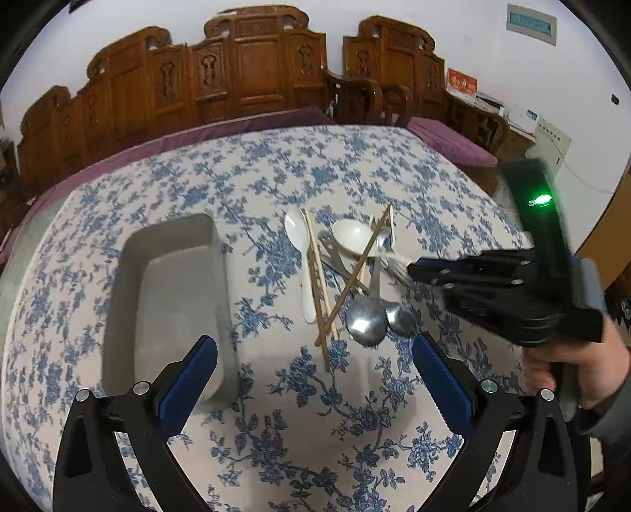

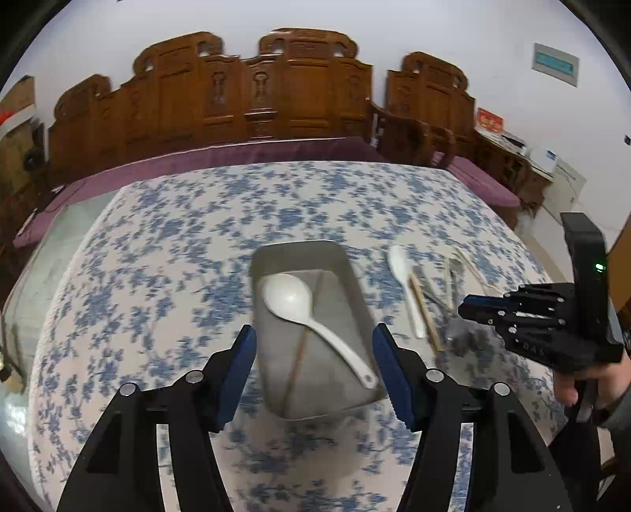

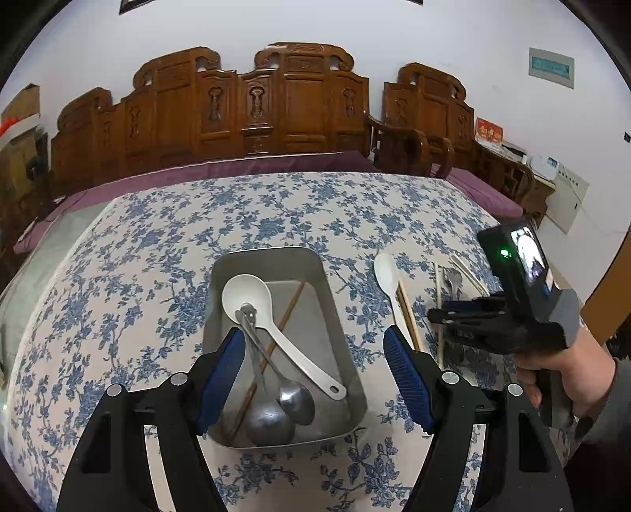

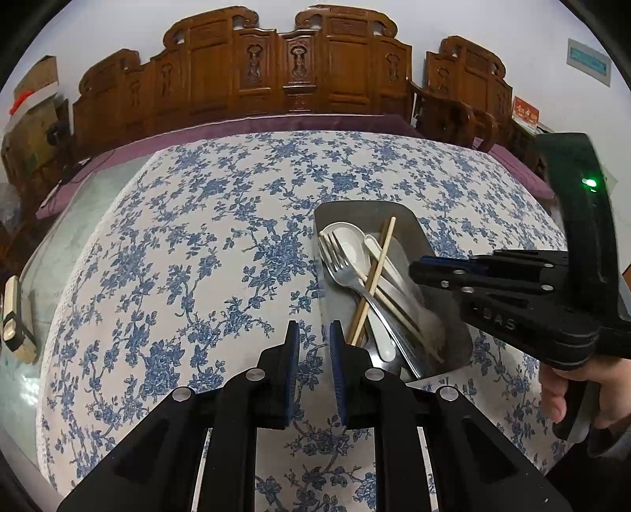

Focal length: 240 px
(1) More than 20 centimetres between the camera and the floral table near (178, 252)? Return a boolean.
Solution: True
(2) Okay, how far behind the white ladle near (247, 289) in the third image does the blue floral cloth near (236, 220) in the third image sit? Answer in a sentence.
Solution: From the camera, the blue floral cloth near (236, 220) in the third image is more distant than the white ladle near (247, 289) in the third image by 16.5 centimetres.
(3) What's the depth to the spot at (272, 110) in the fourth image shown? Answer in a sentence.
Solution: The depth at the spot at (272, 110) in the fourth image shown is 101.3 centimetres.
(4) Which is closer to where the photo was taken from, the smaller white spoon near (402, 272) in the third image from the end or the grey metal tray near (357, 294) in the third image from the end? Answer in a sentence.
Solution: When the smaller white spoon near (402, 272) in the third image from the end and the grey metal tray near (357, 294) in the third image from the end are compared by distance to the camera, the closer is the grey metal tray.
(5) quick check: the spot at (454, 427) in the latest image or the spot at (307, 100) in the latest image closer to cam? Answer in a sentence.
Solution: Comparing the spot at (454, 427) in the latest image with the spot at (307, 100) in the latest image, the nearer to the camera is the spot at (454, 427) in the latest image.
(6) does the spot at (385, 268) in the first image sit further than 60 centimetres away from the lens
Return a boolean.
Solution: False
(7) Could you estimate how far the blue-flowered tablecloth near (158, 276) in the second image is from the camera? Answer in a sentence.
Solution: The blue-flowered tablecloth near (158, 276) in the second image has a depth from the camera of 31.8 centimetres.
